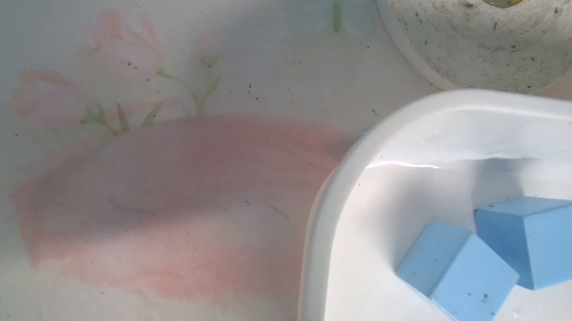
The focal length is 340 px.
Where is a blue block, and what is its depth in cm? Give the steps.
Pixel: (451, 266)
Edge pixels: (436, 304), (485, 242)
Apparent size = sqrt((485 - 436)^2 + (304 - 242)^2) = 79 px
Real size ≈ 3.1 cm
Distance from the camera = focal length * real size / apparent size = 340 * 3.1 / 79 = 13.3 cm
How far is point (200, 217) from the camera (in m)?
0.144
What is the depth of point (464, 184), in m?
0.164
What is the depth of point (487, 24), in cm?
16.1
